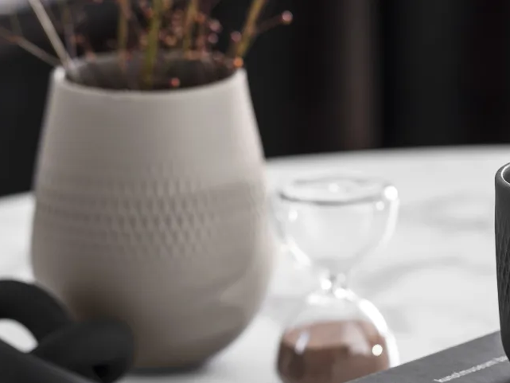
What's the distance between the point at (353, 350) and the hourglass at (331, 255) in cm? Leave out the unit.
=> 5.0
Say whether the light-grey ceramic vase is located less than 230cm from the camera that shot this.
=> Yes.
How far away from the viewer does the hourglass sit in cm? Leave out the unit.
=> 105.2
